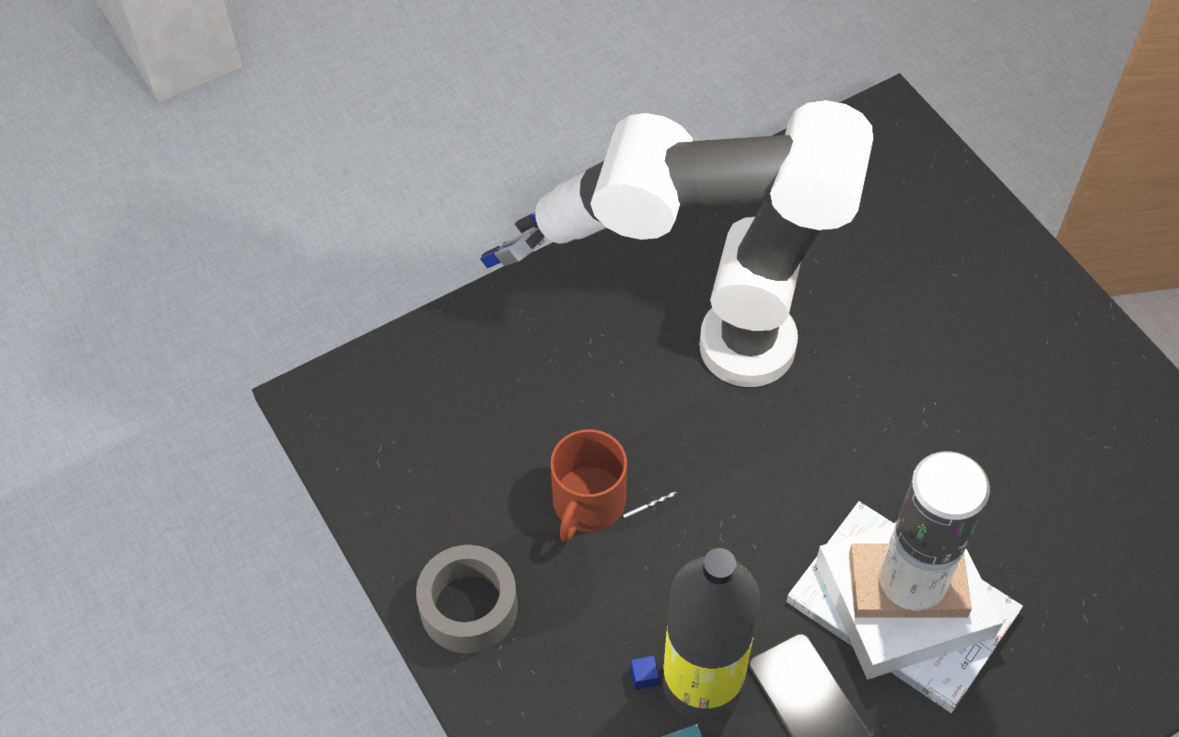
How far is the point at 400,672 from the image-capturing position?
2500mm

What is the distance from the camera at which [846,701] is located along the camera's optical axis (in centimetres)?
172.4

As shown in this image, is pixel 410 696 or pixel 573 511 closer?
pixel 573 511

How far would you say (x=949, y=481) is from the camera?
60.16 inches

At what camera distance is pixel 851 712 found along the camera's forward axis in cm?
171.8

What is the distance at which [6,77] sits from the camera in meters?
3.164

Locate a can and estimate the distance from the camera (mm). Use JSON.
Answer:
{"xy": [942, 508], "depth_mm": 1513}

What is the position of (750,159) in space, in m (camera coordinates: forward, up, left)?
(1.632, 0.214, -0.165)

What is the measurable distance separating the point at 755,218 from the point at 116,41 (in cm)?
191.7

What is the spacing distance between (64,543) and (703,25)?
1.592m

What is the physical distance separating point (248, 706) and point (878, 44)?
1.769m

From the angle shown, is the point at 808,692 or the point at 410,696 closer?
the point at 808,692

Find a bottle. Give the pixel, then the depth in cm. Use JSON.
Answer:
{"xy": [709, 635], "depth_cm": 152.3}

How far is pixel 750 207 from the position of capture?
6.854ft

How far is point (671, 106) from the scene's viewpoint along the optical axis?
3.109m

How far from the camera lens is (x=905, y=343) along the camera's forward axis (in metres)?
1.976

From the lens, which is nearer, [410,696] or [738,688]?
[738,688]

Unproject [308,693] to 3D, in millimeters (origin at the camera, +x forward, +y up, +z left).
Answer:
(2484, -508, 440)

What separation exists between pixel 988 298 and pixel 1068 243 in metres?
0.761
